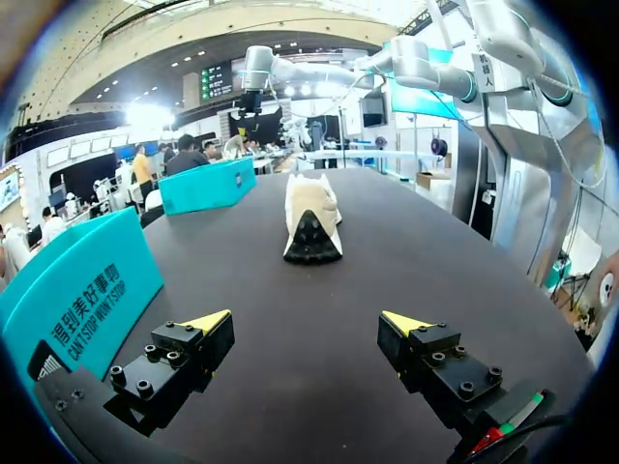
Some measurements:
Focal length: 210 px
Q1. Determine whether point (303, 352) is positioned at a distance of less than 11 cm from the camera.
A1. no

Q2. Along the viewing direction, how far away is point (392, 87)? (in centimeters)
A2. Roughly 115.6 cm from the viewpoint.

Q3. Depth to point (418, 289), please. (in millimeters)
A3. Roughly 239 mm.

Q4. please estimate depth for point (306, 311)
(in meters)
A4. Looks like 0.228 m.

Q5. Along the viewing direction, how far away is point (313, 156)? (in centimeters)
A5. That's 226.3 cm.

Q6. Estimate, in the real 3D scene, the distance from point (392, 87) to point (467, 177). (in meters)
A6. Roughly 1.182 m.

